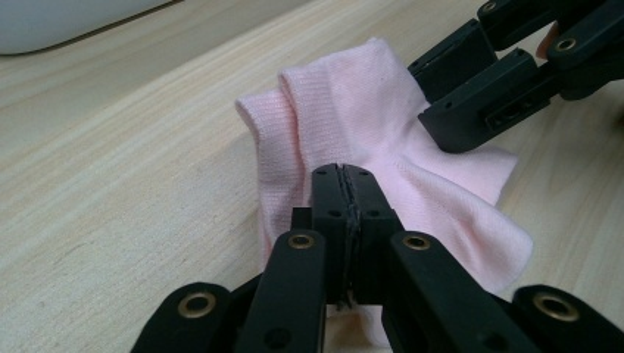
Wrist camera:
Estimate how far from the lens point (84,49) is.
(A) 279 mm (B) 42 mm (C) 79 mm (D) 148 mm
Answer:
D
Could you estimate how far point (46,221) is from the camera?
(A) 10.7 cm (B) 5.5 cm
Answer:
A
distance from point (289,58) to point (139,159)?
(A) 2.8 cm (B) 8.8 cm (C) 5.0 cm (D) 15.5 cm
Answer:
B
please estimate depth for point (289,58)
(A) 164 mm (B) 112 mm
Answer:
A
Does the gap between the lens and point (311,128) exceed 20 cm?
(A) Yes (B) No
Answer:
B
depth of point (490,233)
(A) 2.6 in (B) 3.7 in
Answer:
B
